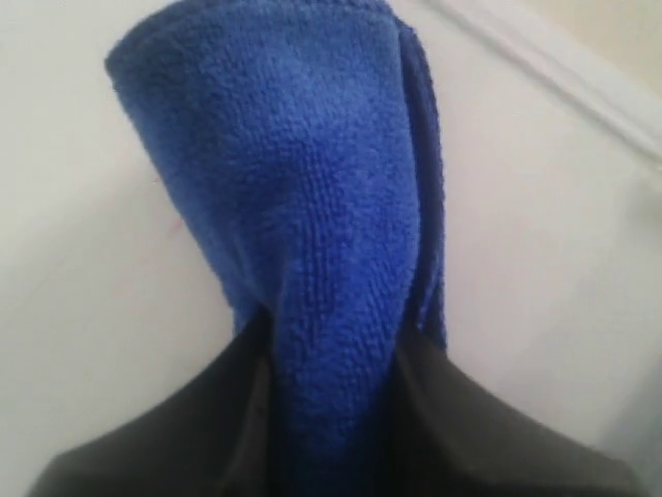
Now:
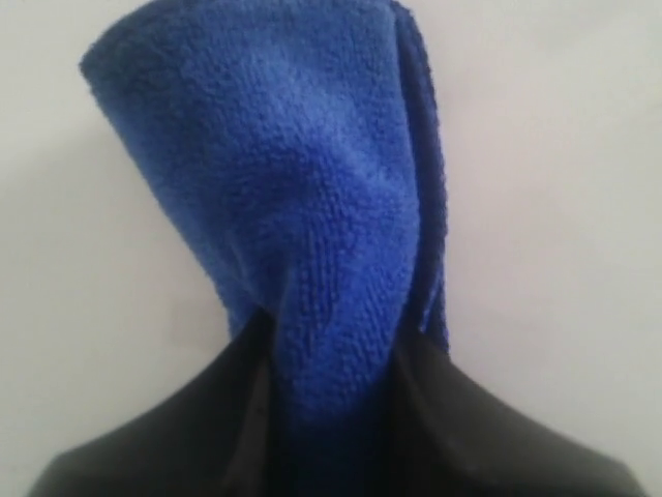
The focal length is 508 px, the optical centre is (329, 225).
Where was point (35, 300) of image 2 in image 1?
out of view
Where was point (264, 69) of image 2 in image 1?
moved
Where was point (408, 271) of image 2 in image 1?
moved
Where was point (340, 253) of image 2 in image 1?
moved
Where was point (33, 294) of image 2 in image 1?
out of view
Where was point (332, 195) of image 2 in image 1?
moved
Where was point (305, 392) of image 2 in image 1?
moved
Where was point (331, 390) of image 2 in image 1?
moved
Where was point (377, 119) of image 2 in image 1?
moved
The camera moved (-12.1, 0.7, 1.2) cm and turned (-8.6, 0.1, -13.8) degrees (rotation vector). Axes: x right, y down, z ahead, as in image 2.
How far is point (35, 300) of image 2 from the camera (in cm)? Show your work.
Match in image 1: out of view, so can't triangulate
Depth by eye ≈ 15.6 cm
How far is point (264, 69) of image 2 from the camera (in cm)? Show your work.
Match in image 1: it moved, so can't triangulate
Depth by eye ≈ 10.0 cm
